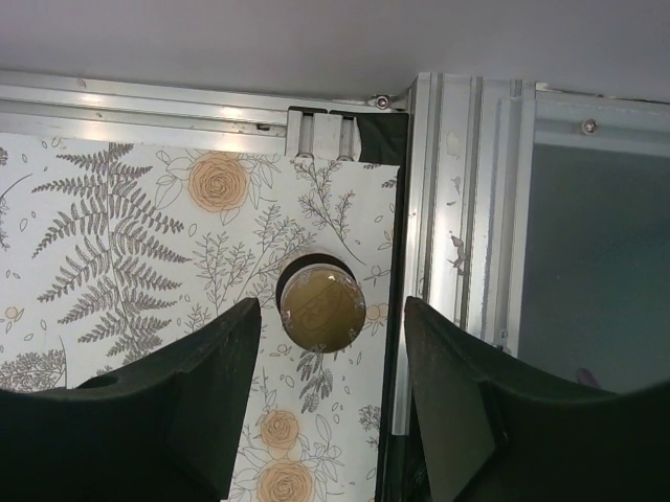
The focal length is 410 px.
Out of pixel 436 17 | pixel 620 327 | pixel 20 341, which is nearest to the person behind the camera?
pixel 436 17

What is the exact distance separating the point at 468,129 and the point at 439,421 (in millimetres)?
243

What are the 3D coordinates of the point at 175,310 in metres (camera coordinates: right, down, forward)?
(-0.108, 0.037, 0.277)

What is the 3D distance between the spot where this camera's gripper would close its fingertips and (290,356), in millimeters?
146

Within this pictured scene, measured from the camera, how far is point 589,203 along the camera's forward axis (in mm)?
303

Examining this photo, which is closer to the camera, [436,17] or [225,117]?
[436,17]

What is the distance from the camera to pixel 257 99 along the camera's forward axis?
304 millimetres

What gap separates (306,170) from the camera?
0.283m

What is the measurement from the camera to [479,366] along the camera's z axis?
0.276 feet

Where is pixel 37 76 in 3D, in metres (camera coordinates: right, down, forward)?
(-0.212, -0.127, 0.289)

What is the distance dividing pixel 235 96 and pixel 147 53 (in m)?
0.063

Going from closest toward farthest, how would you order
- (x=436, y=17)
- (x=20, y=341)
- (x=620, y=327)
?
(x=436, y=17), (x=20, y=341), (x=620, y=327)

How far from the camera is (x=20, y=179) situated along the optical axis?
268 millimetres

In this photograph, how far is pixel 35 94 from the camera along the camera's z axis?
284 mm

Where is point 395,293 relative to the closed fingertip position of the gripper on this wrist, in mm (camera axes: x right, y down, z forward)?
(44, 8, 143)

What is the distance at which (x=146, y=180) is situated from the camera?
0.901 ft

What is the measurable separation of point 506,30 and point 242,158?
0.178m

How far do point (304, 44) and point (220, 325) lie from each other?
0.659ft

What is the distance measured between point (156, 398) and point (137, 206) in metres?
0.239

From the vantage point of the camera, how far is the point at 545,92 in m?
0.296

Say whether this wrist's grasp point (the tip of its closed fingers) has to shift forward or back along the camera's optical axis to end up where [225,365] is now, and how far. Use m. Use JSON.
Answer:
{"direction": "back", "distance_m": 0.045}

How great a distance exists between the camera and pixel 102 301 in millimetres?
273

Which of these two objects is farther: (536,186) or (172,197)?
(536,186)

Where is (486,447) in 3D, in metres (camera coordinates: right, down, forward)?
(0.025, 0.032, 0.068)

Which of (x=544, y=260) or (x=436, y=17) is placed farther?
(x=544, y=260)

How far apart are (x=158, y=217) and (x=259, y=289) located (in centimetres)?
8.3

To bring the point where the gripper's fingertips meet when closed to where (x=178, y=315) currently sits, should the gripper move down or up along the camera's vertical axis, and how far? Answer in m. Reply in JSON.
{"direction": "down", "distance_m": 0.021}
